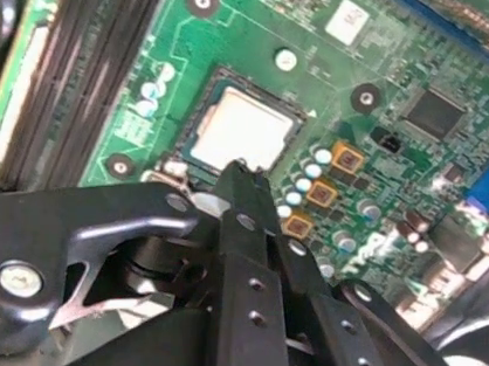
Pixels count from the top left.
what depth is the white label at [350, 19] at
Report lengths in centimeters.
17.4 cm.
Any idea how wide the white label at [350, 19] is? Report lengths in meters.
0.012 m.
